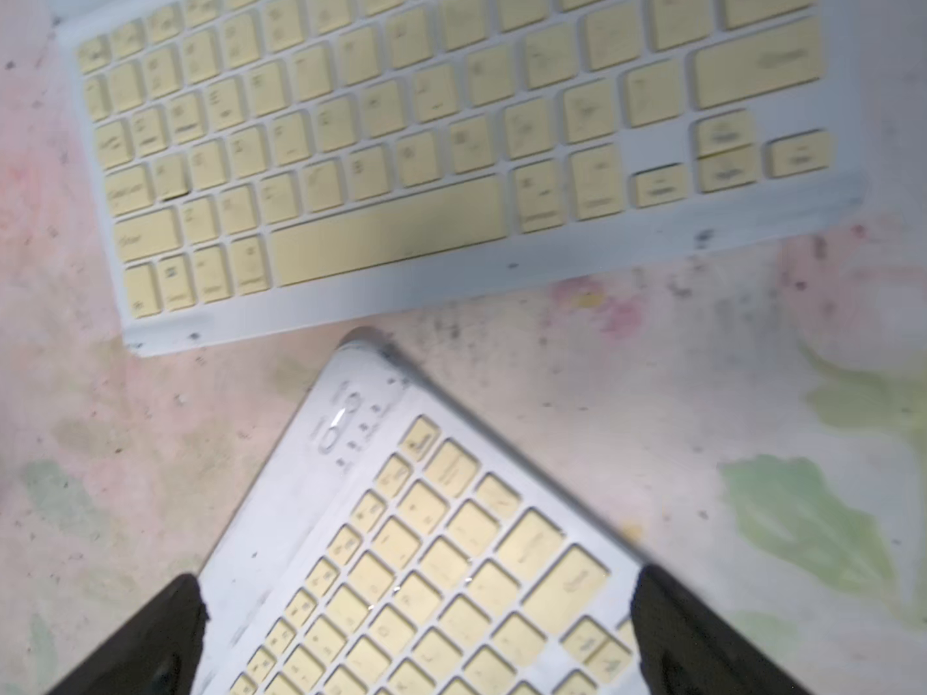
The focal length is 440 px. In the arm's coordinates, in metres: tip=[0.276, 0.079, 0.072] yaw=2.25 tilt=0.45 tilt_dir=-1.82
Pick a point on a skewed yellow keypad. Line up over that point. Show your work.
Skewed yellow keypad: pixel (439, 541)
Going straight down, the gripper lands at: (460, 470)
Error right in the image ≈ -0.008 m
Error up in the image ≈ -0.026 m
Image right, in the arm's axes = (cos(yaw), sin(yaw)) = (cos(2.25), sin(2.25)) = (-0.628, 0.778)
Image up, in the arm's axes = (-sin(yaw), cos(yaw)) = (-0.778, -0.628)
Move = error right × image right + error up × image up = -0.008 × (-0.628, 0.778) + (-0.026) × (-0.778, -0.628) = (0.025, 0.010) m
Goal = tip + move = (0.276, 0.079) + (0.025, 0.010) = (0.301, 0.089) m
Distance to move = √(0.025² + 0.010²) = 0.027 m
Lined up already (within 0.02 m)? 0.027 ≥ 0.02, so no
